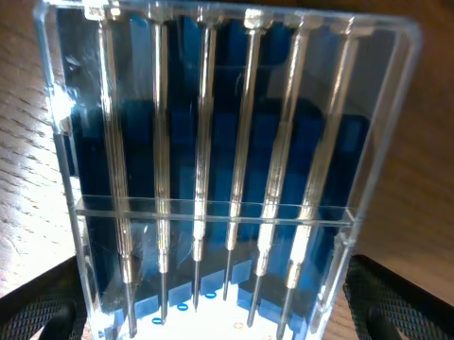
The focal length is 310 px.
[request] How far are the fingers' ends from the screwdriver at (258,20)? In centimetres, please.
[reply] The screwdriver at (258,20) is 7.3 cm away.
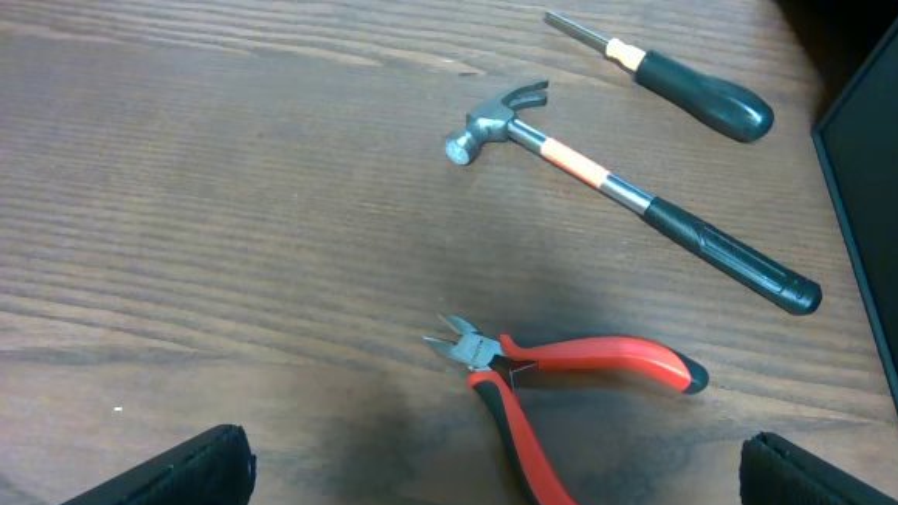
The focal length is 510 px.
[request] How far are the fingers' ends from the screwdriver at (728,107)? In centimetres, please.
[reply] The screwdriver at (728,107) is 23.4 cm away.
